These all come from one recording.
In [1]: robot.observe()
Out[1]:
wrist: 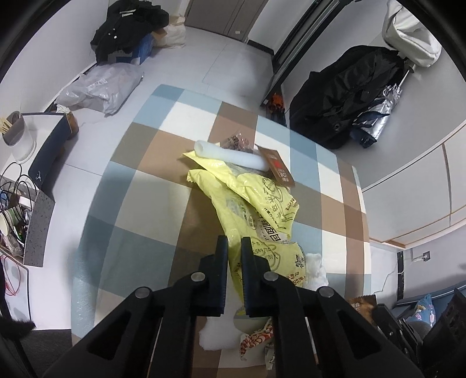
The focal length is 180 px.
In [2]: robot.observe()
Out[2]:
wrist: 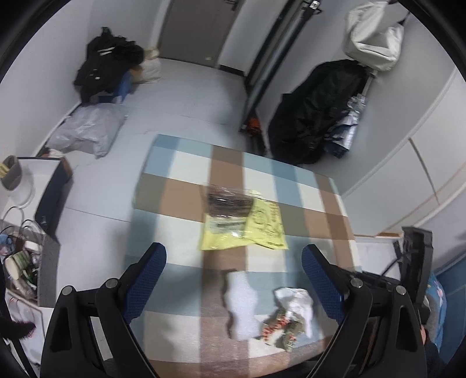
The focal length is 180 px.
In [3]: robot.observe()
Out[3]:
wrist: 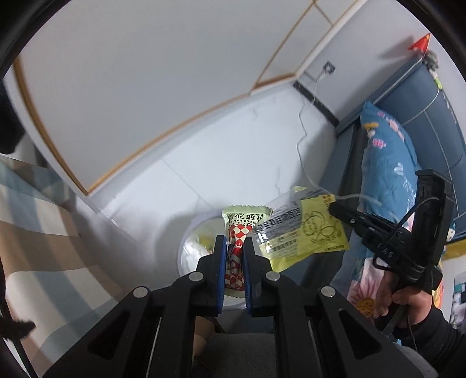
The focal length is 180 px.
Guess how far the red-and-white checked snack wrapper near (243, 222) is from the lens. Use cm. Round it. Approximately 13 cm.
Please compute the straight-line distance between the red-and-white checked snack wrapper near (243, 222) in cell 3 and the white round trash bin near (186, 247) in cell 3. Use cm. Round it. It comes to 23 cm.
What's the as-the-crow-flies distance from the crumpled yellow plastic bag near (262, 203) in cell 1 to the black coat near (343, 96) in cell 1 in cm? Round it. Looks like 41 cm.
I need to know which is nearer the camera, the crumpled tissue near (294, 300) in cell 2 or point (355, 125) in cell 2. That would be the crumpled tissue near (294, 300) in cell 2.
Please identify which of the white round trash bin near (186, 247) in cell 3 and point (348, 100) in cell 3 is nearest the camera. The white round trash bin near (186, 247) in cell 3 is in front.
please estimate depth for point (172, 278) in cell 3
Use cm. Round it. The camera is 47 cm from point (172, 278) in cell 3.
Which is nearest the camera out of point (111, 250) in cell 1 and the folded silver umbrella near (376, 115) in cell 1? Point (111, 250) in cell 1, by the look of it.
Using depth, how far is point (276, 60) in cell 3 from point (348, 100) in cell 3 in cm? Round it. It comes to 81 cm.
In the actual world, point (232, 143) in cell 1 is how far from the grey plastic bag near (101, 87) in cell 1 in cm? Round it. The distance is about 76 cm.
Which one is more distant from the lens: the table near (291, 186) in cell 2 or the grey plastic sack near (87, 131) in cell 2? The grey plastic sack, it's more distant.
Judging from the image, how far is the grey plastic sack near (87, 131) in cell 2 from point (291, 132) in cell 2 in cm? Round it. Best guess: 84 cm.
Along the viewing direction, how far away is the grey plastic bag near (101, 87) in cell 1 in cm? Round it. 51 cm or so.
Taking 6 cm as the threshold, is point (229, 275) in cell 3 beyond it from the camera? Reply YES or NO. YES
